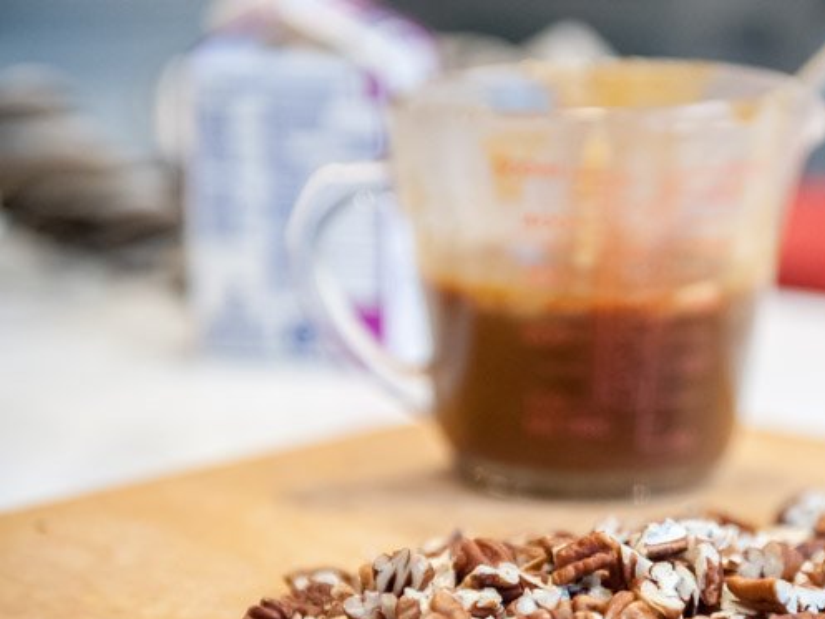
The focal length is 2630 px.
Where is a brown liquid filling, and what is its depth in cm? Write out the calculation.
Pixel: (588, 384)
Edges: (435, 377), (734, 387)
Size in the image = √((734 - 435)² + (387 - 377)²) = 299 px
True size ≈ 7.5 cm
Distance = focal length · true size / size in the image = 2630 · 7.5 / 299 = 66.0 cm
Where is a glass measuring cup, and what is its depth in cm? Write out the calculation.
Pixel: (581, 259)
Edges: (442, 428), (746, 70)
Size in the image = √((746 - 442)² + (428 - 70)²) = 470 px
True size ≈ 11.7 cm
Distance = focal length · true size / size in the image = 2630 · 11.7 / 470 = 65.5 cm
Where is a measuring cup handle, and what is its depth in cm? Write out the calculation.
Pixel: (329, 286)
Edges: (312, 176), (412, 409)
Size in the image = √((412 - 312)² + (409 - 176)²) = 254 px
True size ≈ 6.7 cm
Distance = focal length · true size / size in the image = 2630 · 6.7 / 254 = 69.4 cm
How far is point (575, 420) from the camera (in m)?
0.66
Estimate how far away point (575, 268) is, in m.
0.65
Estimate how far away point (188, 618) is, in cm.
57.4
